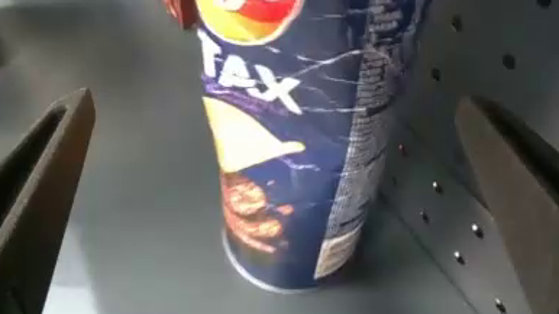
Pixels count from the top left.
Using depth, how far is the back can near x=290, y=78 from the surface at x=558, y=122? 8.8 cm
Report the depth value at the surface at x=254, y=171. 17.4 cm
How long would a straight line from the surface at x=526, y=5 to the surface at x=232, y=165 be? 11.1 cm
Give me the depth of the back can near x=290, y=78. 13.6 cm
Which object, the surface at x=310, y=158 or the surface at x=38, y=164, has more distance to the camera? the surface at x=310, y=158
how far away is the surface at x=558, y=122 from the camera in this shot 15.6 cm
What's the distance from my viewpoint to the surface at x=526, y=5? 14.7 cm
